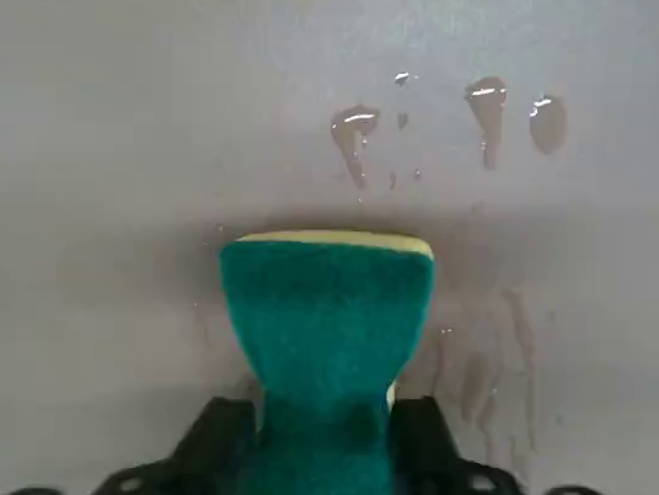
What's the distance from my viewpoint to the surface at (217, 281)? 185 millimeters
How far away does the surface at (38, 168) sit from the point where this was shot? 185 millimeters
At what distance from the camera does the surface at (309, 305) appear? 138 millimeters
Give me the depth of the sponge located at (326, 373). 139 millimeters
